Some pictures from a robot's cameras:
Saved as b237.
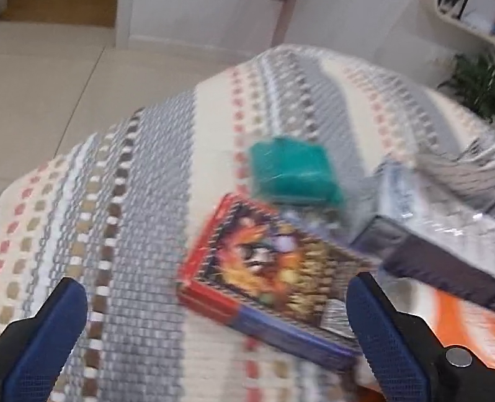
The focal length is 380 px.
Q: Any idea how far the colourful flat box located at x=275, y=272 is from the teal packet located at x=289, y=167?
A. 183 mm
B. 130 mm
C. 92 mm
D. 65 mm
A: D
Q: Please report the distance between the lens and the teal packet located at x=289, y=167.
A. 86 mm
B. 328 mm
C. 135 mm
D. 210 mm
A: D
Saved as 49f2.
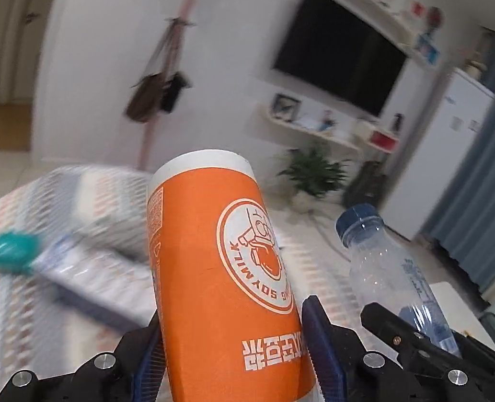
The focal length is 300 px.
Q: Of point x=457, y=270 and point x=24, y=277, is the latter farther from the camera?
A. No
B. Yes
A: A
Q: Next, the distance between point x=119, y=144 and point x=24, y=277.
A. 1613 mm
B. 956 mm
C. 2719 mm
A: A
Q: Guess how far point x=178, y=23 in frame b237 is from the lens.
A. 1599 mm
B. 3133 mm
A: A
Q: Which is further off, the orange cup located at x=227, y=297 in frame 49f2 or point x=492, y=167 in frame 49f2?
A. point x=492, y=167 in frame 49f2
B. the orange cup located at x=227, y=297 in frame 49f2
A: A
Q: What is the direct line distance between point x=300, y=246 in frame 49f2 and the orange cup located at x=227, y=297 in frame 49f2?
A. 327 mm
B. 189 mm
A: A
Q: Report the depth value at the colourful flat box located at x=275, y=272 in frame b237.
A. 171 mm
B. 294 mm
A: A
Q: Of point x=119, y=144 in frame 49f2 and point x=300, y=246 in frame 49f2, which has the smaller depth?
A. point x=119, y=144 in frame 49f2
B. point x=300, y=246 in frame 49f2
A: B
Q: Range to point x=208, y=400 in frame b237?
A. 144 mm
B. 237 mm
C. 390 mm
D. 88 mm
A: A
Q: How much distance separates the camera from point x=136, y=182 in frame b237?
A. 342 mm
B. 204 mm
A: B
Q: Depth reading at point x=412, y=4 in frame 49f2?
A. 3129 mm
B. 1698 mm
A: B
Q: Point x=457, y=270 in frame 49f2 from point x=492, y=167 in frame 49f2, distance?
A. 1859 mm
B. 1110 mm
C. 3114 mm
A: B
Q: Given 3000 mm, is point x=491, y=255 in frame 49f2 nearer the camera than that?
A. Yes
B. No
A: A
